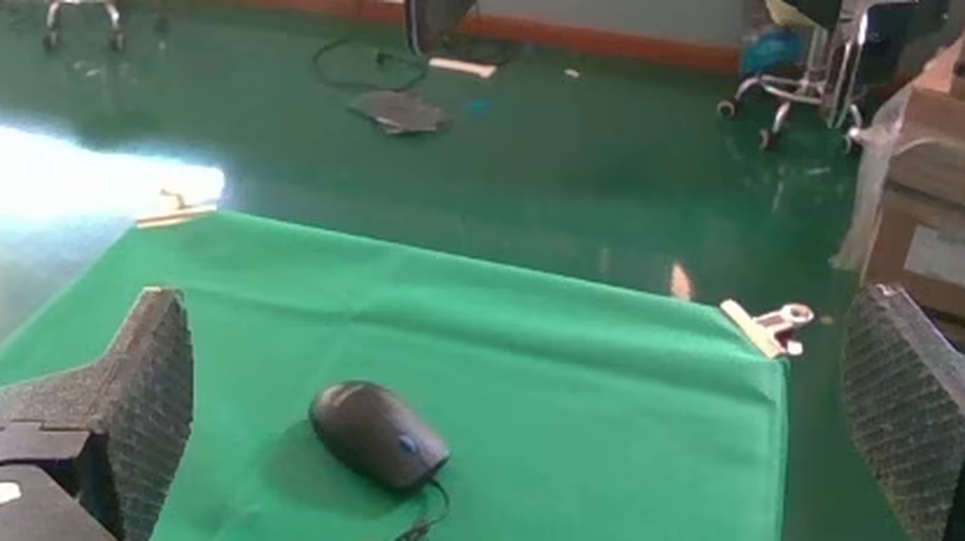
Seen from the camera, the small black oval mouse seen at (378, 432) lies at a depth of 27.2 inches.
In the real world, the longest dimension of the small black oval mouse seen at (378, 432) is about 3.8 inches.
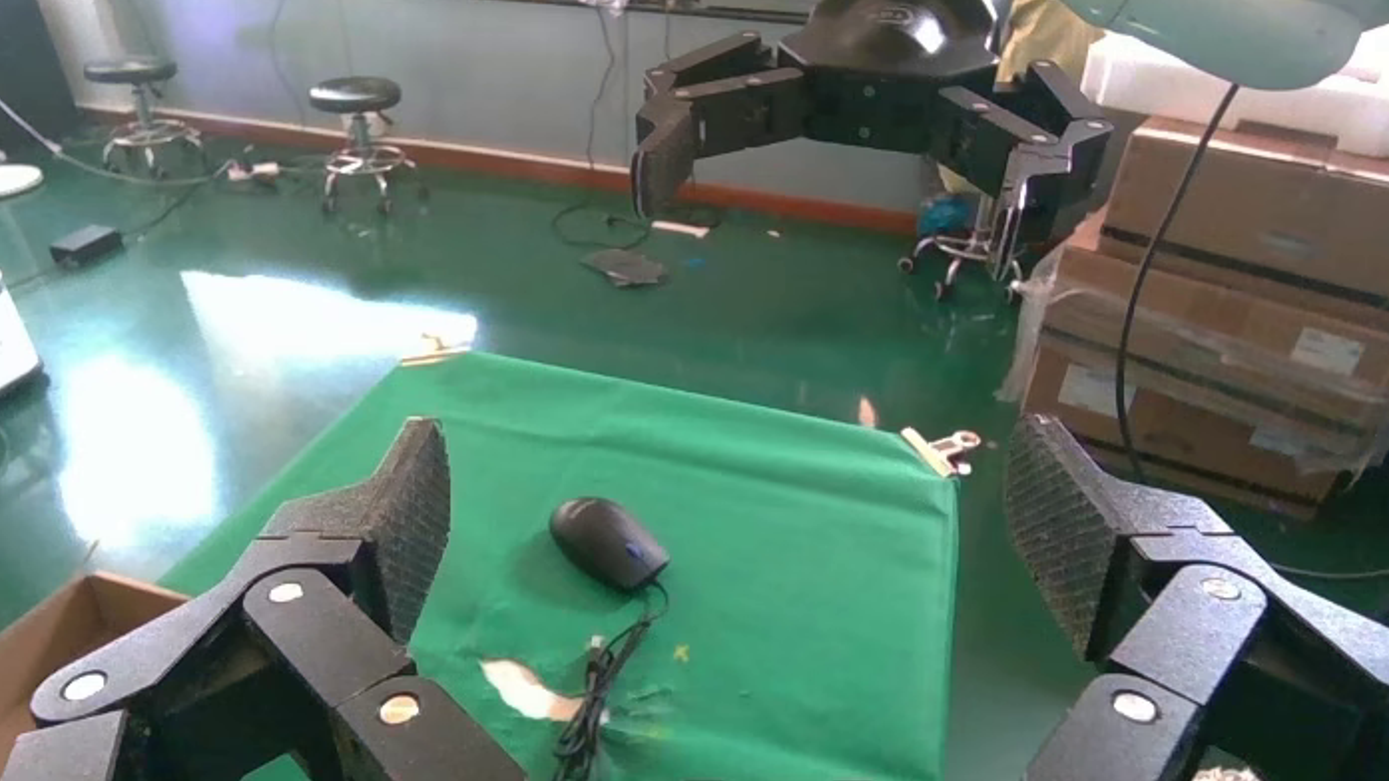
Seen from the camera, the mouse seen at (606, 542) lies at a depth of 27.2 inches.
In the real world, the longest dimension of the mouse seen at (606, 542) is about 3.8 inches.
